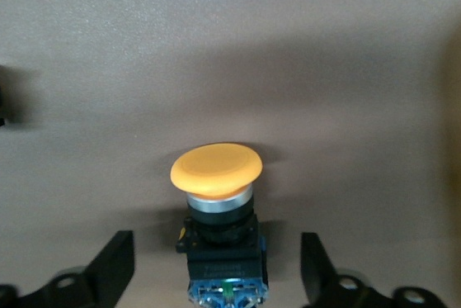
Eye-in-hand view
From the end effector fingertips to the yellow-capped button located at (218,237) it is 1.3 in.
